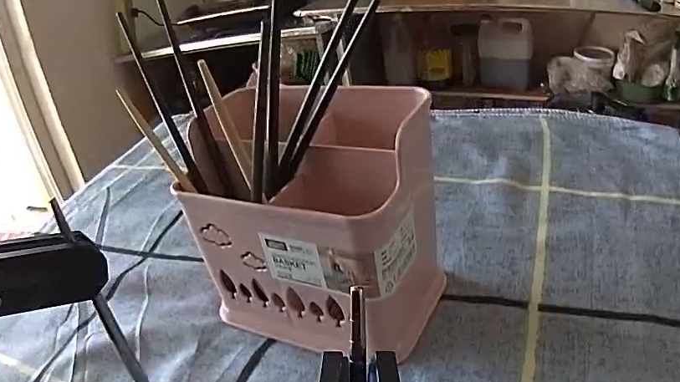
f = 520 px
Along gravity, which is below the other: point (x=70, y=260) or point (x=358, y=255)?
Point (x=358, y=255)
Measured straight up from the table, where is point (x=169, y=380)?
~0 mm
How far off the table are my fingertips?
~135 mm
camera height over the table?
~239 mm
